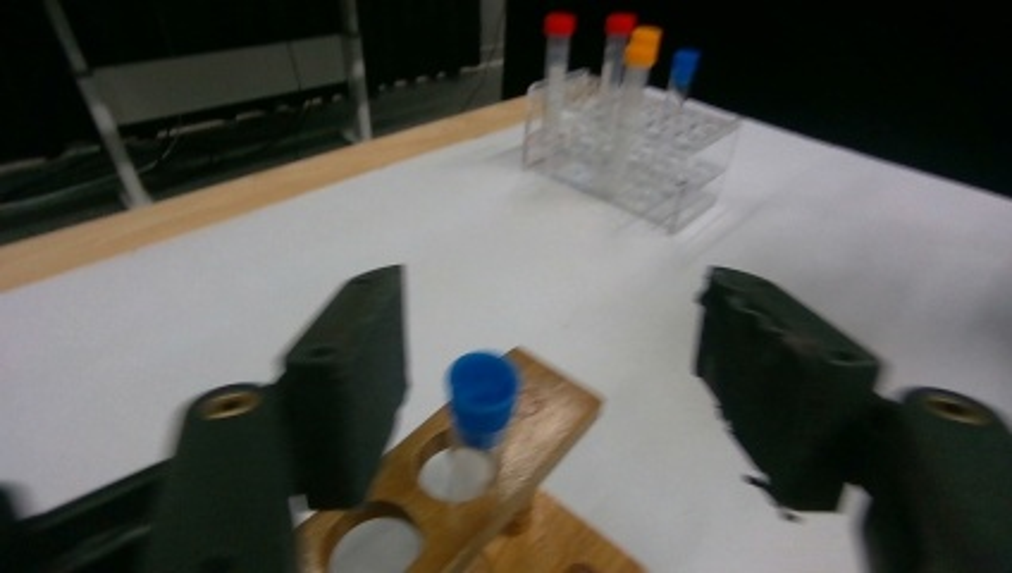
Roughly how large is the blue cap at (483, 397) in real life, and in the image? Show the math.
Real size ≈ 2.2 cm
Edges: (483, 352), (483, 447)
Size in the image = 447 - 352 = 95 px
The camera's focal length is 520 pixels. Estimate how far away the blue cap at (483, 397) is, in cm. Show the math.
Depth = focal length * real size / size in the image = 520 * 2.2 / 95 = 12.0 cm
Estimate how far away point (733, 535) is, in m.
0.214
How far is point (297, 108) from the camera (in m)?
2.168
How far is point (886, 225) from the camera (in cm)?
42.6
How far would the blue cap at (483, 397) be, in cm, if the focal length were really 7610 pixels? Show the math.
Depth = focal length * real size / size in the image = 7610 * 2.2 / 95 = 176.2 cm
